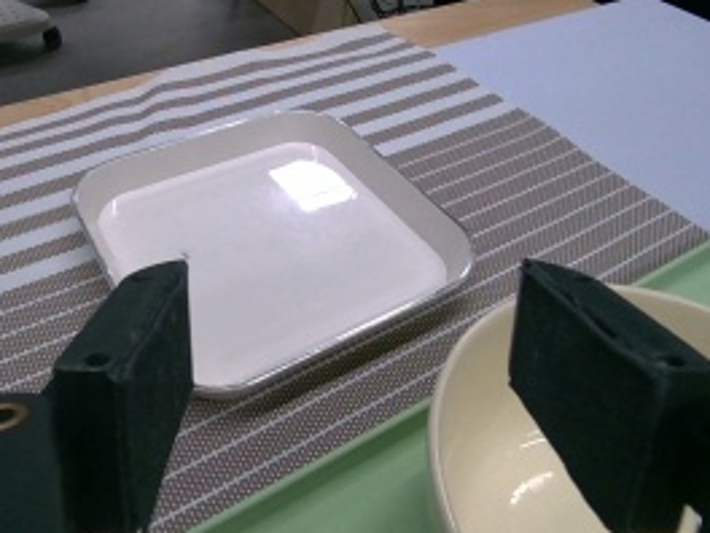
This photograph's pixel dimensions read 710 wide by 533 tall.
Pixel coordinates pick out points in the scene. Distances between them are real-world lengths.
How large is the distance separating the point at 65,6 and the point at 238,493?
2.04 metres

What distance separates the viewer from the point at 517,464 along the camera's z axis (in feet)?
0.67

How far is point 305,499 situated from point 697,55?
0.47 meters

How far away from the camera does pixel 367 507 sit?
0.632ft

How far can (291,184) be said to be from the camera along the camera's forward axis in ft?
1.01

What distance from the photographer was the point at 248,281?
0.26m

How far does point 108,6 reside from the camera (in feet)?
5.91

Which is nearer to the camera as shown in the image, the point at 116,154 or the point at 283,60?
the point at 116,154

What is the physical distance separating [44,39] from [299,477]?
1.79 metres

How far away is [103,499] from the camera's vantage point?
6.8 centimetres

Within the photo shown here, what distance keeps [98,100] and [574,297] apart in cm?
35.3

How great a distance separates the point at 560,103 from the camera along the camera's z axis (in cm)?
40.4

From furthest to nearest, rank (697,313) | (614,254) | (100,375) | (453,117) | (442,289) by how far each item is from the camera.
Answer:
(453,117)
(614,254)
(442,289)
(697,313)
(100,375)

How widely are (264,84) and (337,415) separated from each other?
0.812ft

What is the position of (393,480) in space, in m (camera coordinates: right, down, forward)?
(0.013, 0.073, 0.200)

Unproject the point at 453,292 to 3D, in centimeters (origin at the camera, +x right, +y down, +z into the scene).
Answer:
(4.1, 1.1, 25.7)

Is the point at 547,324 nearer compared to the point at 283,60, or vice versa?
the point at 547,324

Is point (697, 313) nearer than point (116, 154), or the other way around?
point (697, 313)

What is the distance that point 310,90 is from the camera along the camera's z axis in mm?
382

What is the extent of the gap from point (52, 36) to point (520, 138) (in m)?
1.65

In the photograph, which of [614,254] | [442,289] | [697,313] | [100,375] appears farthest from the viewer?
[614,254]

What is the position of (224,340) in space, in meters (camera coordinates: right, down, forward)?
(-0.053, 0.030, 0.233)

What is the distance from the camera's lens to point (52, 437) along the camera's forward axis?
61mm
